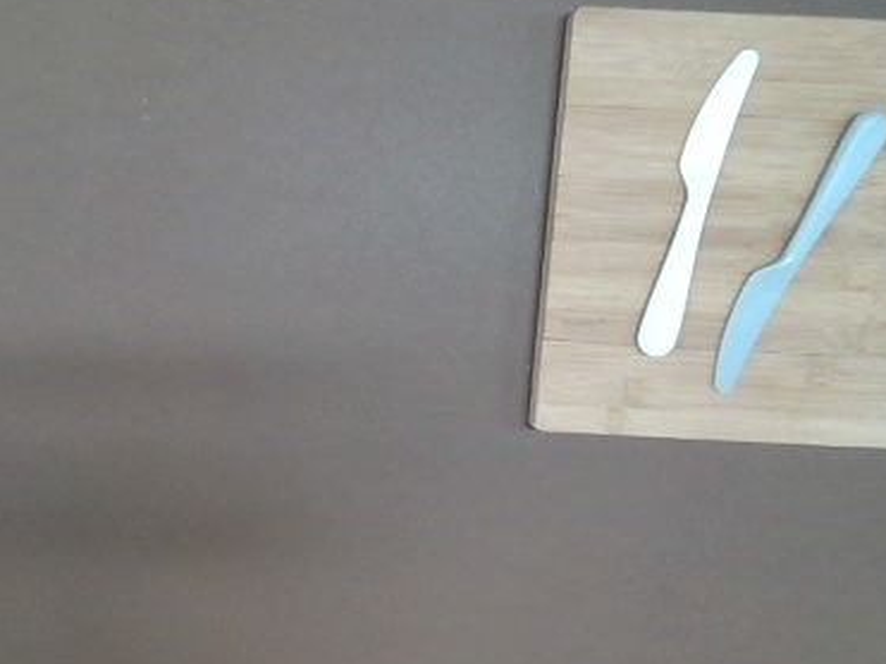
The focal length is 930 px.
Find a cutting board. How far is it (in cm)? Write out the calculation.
Position in the image: (858, 364)
Edges: (798, 443), (818, 16)
Size in pixels = √((818 - 798)² + (443 - 16)²) = 427 px
Physical size ≈ 24.0 cm
Depth = focal length · physical size / size in pixels = 930 · 24.0 / 427 = 52.3 cm
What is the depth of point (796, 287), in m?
0.533
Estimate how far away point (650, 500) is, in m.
0.574
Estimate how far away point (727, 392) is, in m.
0.547
